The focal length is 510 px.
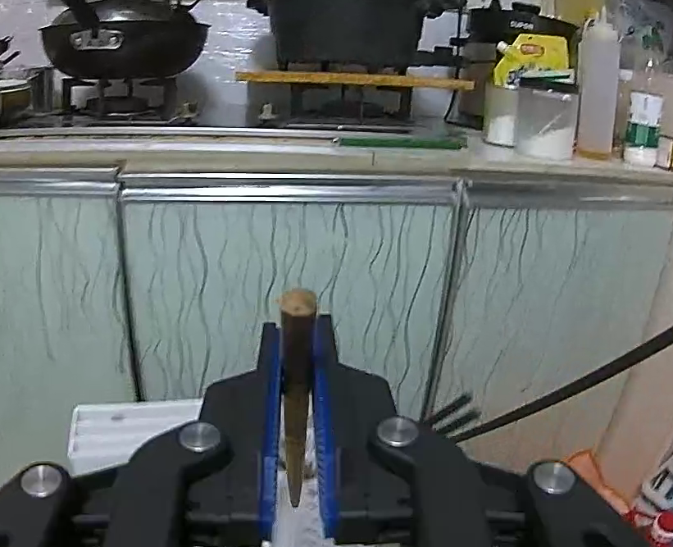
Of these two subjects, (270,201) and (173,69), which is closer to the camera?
(270,201)

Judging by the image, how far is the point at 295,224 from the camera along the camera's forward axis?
649 mm

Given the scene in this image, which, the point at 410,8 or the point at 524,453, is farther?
the point at 524,453

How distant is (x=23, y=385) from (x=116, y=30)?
23.29 inches

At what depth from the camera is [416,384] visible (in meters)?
0.777

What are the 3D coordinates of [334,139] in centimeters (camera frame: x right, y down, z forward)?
(-0.2, -18.6, 68.8)

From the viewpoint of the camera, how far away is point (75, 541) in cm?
6.3

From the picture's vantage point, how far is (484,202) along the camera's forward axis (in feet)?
2.161

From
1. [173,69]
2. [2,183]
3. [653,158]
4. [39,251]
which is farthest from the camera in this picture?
[173,69]

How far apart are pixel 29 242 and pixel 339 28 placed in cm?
59.0

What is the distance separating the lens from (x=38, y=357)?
0.674 meters

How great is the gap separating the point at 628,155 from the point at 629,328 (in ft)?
1.005

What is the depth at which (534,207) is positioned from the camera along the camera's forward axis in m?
0.674

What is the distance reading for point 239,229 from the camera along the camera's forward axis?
641 mm

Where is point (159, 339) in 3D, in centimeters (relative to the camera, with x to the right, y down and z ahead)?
(-25.1, 9.9, 68.9)

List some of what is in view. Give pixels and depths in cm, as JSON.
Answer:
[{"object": "brown chopstick", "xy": [293, 396], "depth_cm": 11.7}]

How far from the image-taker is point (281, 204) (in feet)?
2.087

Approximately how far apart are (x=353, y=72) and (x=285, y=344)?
30.54 inches
